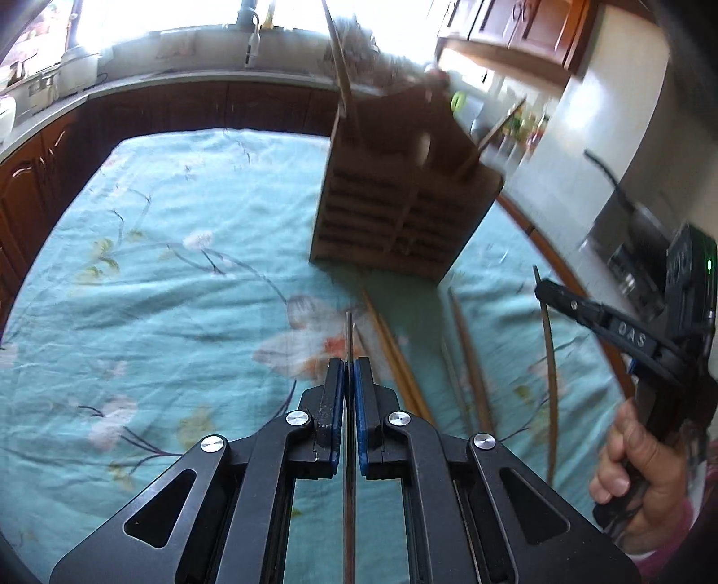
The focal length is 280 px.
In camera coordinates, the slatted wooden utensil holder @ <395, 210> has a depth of 0.22 meters.
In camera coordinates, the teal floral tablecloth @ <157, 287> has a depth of 0.19 meters.
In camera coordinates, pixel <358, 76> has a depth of 1.19 meters.
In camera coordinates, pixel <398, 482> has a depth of 0.15 meters.
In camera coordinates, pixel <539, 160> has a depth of 0.70 meters.
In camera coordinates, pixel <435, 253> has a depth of 0.26 meters.
